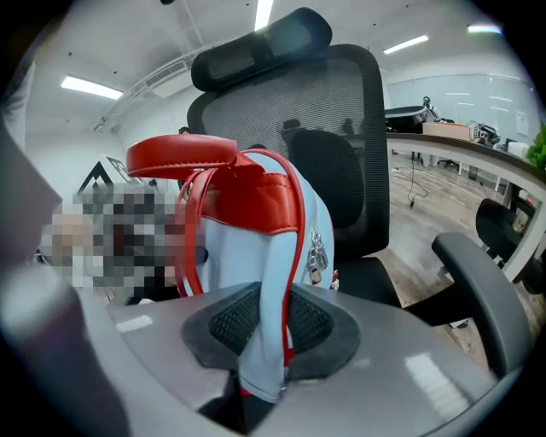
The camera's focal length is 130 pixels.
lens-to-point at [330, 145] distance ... 236 mm
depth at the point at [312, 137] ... 242 mm
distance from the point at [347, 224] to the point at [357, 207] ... 55 mm
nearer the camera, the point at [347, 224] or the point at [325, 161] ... the point at [325, 161]
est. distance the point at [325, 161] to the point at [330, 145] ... 36 mm
